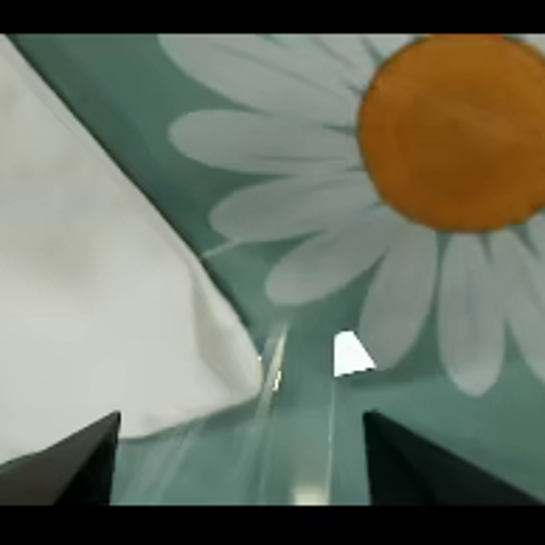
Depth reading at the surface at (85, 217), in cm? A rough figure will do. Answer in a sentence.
The surface at (85, 217) is at a depth of 20 cm.
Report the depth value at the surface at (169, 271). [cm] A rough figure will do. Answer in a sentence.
The distance between the lens and the surface at (169, 271) is 20 cm.
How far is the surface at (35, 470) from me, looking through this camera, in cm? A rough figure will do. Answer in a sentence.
In this image, the depth of the surface at (35, 470) is roughly 14 cm.
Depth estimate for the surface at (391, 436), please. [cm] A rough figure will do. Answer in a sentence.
Judging by eye, the surface at (391, 436) is 17 cm from the camera.
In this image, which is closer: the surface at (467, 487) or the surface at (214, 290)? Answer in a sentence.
The nearer to the camera, of the surface at (467, 487) and the surface at (214, 290), is the surface at (467, 487).
